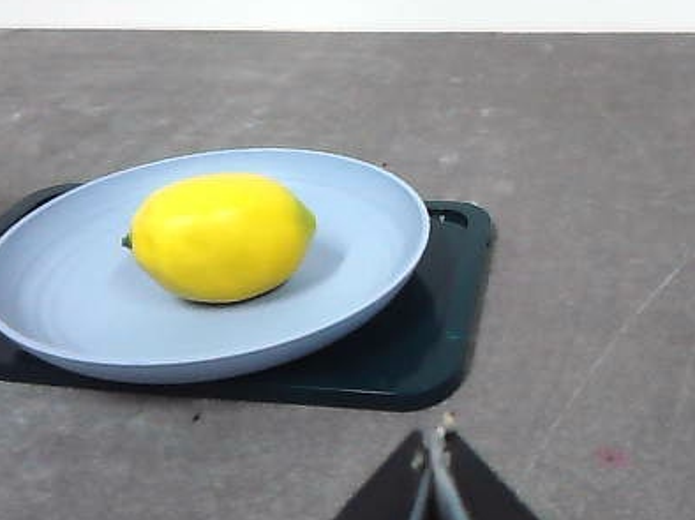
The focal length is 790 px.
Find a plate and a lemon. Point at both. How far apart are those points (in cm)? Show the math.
Plate: pixel (59, 286), depth ≈ 36.9 cm
Lemon: pixel (216, 237), depth ≈ 32.9 cm
Difference across the image ≈ 8.5 cm
Depth difference = 36.9 - 32.9 = 4.0 cm
Distance = √(difference across the image² + depth difference²) = √(8.5² + 4.0²) = 9.4 cm
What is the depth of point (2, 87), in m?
0.639
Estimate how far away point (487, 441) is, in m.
0.297
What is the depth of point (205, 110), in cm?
58.5
